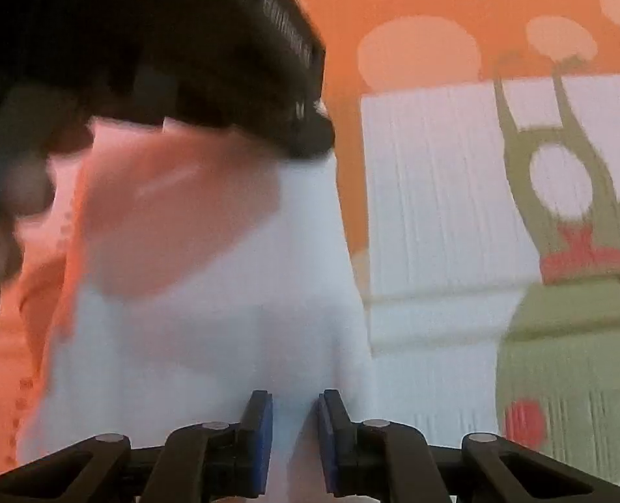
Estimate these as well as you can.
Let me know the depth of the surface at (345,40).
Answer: About 30.2 centimeters.
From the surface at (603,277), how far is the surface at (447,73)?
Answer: About 14.7 centimeters.
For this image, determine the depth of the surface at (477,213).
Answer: About 21.1 centimeters.
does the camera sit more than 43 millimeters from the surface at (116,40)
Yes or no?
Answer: Yes.
